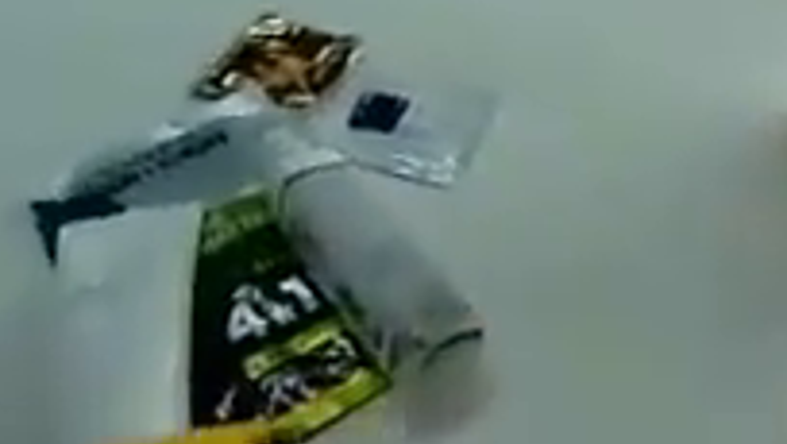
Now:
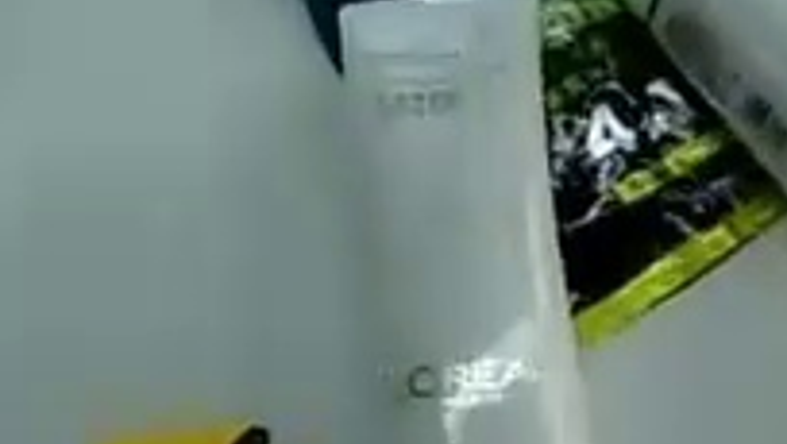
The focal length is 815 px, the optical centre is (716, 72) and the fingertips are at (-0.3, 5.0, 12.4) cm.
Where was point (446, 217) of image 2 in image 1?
[95, 398]
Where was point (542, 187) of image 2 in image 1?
[180, 371]
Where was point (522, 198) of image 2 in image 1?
[161, 381]
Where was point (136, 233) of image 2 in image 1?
out of view
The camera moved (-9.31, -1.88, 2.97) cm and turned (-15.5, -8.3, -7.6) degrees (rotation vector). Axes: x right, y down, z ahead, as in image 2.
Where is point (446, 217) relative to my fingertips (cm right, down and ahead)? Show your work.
Same point in image 1: (95, 398)
Lens distortion: too large to triangulate
Depth by eye ~ 18.3 cm
Right of the camera ~ -6.4 cm
Down from the camera ~ 3.4 cm
From the fingertips = (right, down, depth) - fingertips = (-6.4, 3.4, 18.3) - (-0.3, 5.0, 12.4) = (-6.1, -1.6, 5.9) cm
Between the fingers? no
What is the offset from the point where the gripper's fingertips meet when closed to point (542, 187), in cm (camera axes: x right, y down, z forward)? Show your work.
Same point in image 1: (180, 371)
Lens distortion: too large to triangulate
Depth by eye ~ 19.7 cm
Right of the camera = (x - centre x) * depth / focal length = (542 - 716) * 19.7 / 815 = -4.2 cm
Down from the camera = (y - centre y) * depth / focal length = (187 - 72) * 19.7 / 815 = 2.8 cm
From the fingertips = (right, down, depth) - fingertips = (-4.2, 2.8, 19.7) - (-0.3, 5.0, 12.4) = (-3.9, -2.2, 7.3) cm
Between the fingers? no
